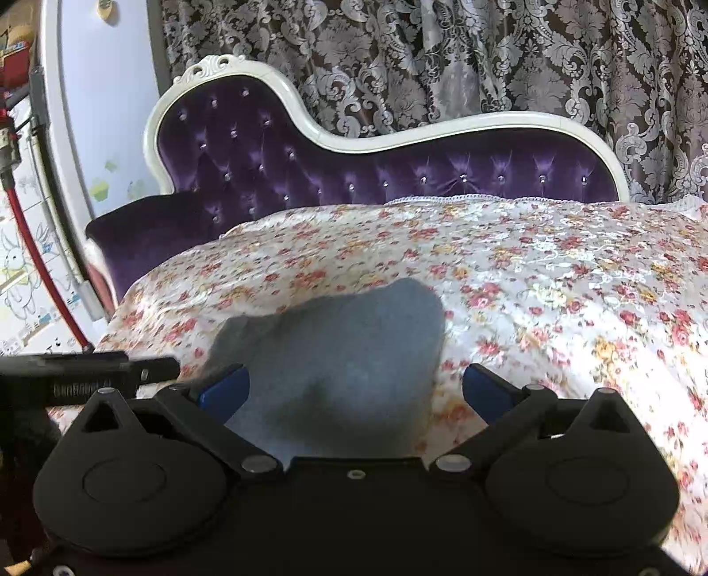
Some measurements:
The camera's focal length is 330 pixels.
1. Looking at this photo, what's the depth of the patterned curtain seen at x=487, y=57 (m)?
0.503 m
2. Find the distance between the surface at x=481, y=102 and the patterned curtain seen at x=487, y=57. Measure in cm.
11.7 cm
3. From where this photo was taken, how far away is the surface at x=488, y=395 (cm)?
10.7 cm
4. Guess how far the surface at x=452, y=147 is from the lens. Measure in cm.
65.8 cm
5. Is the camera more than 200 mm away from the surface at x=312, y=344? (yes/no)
Yes
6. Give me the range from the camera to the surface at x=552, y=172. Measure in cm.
57.8 cm
